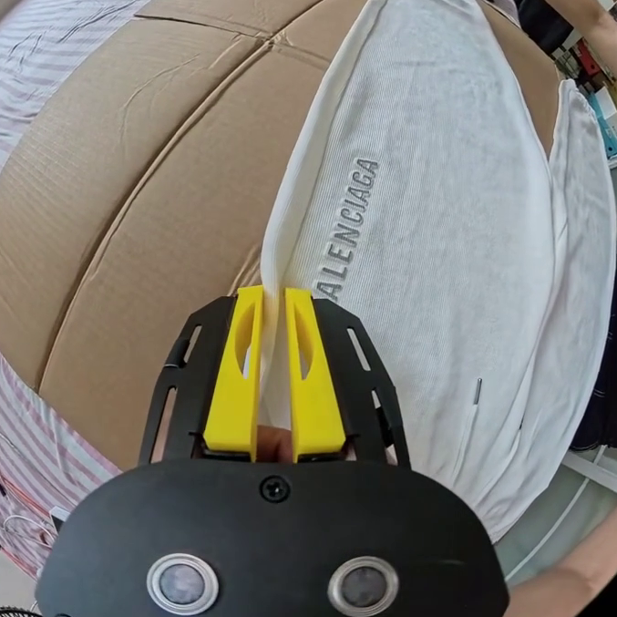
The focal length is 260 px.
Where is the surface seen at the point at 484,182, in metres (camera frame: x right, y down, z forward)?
(0.234, -0.153, 0.269)

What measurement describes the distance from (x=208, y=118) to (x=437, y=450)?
0.460 m

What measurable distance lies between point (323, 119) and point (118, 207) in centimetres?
24.6

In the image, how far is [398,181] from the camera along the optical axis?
25.2cm

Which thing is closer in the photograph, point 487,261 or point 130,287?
point 130,287

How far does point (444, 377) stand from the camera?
0.261 m

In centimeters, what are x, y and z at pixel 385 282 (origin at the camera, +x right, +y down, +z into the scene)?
(7.7, -2.4, 25.0)

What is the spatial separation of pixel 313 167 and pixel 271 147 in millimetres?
54

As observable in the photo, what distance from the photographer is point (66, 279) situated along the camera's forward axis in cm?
21.2

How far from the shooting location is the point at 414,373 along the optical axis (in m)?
0.256

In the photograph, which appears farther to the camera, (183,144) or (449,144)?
(449,144)

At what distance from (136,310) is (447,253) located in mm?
340

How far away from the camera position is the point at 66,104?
18.9 cm

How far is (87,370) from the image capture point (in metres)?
0.221

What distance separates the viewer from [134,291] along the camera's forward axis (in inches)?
8.87

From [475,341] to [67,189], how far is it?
0.528 meters

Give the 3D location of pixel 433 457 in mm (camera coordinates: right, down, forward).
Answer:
(150, 172, 257)

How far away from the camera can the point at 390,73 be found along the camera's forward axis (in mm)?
247

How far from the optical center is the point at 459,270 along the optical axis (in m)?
0.265

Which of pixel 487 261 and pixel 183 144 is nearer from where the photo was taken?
pixel 183 144

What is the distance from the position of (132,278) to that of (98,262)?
51 mm
